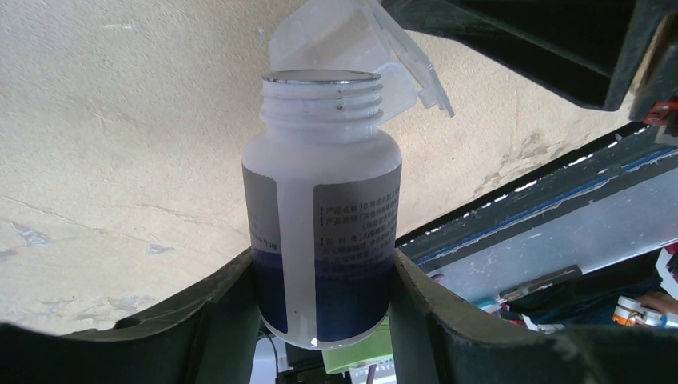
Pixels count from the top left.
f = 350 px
Estimate depth: pixel 72,147. Round it.
=> ~16cm
Assess if pixel 496,34 is at a larger distance from the camera than pixel 533,138.
=> No
Looking at this photo, what's the depth of pixel 269,46? Round it.
=> ~14cm
Please verify whether the lens is less than 150cm from pixel 593,290.
=> Yes
How much is the distance from pixel 72,147 to pixel 593,290? Round it.
=> ~105cm
Checking: how far is pixel 245,368 from my camera right now? Round it.
=> ~11cm
What depth would a depth sensor at the camera report for pixel 363,280? Round it.
=> ~10cm
Checking: how far is pixel 269,46 from pixel 245,368? Round it.
=> ~12cm
